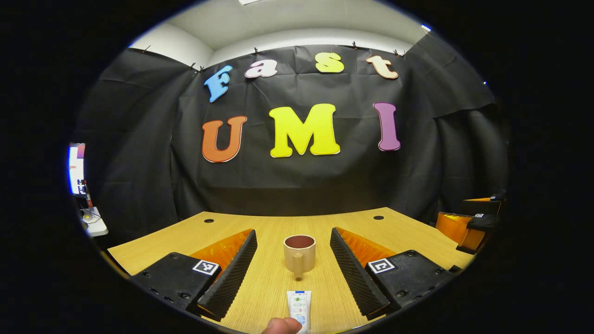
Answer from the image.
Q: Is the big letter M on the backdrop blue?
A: No, the big letter M is yellow.
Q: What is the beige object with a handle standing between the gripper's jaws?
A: It is a mug.
Q: What distance separates the wooden desktop @ (x=279, y=227) from the camera?
A: Approximately 0.578 meters.
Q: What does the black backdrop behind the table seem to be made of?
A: Fabric or cloth.
